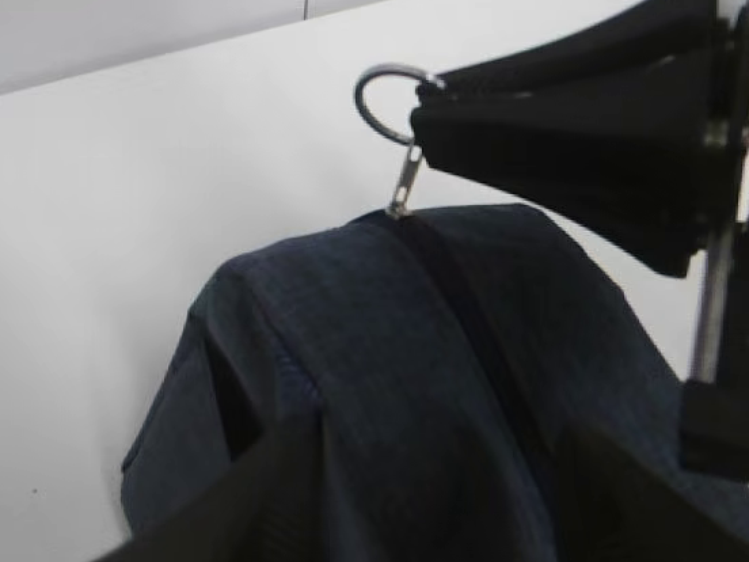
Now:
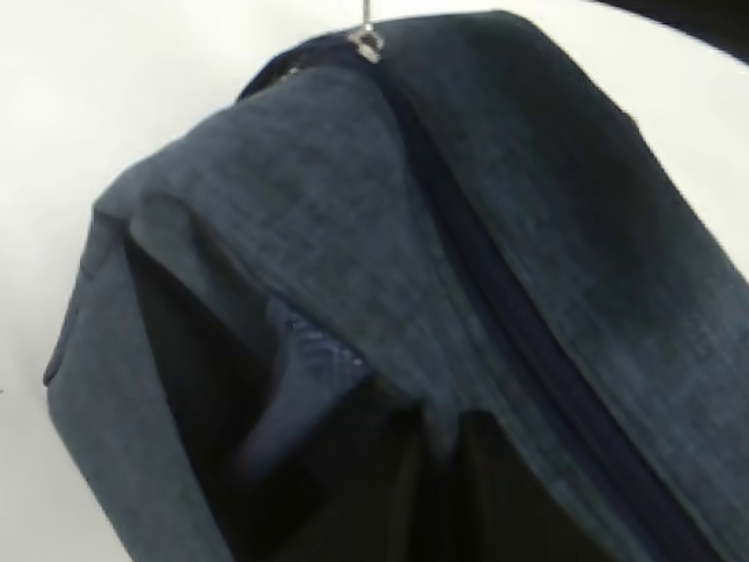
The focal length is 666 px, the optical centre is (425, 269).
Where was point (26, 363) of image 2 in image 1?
[57, 454]
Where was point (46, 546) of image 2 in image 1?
out of view
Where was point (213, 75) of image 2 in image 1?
[268, 215]
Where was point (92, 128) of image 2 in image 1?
[156, 249]
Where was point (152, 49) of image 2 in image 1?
[219, 188]
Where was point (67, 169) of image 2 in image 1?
[127, 282]
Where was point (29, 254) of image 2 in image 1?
[79, 354]
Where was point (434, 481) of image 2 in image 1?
on the gripper
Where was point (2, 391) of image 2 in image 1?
[29, 479]
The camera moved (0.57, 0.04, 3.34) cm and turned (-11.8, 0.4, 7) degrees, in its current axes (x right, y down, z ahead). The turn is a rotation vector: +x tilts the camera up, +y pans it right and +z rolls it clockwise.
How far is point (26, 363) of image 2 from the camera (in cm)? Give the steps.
In image 1: (57, 454)
Lens distortion: small
Without the rotation = (57, 454) rotated by (11.8, -0.4, -7) degrees = (82, 355)
Parallax in x = 82 - 26 = 56 px
Pixels from centre = 82 - 425 = -343 px
Depth = (focal length × move right - pixels from centre × move ahead) / parallax = (666 × 0.57 - (-343) × 3.34) / 56 = (379.62 - (-1145.62)) / 56 = 1525.24 / 56 = 27.2 cm
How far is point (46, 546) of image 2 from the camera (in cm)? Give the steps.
In image 1: out of view, so can't triangulate
Depth by eye ≈ 25.1 cm
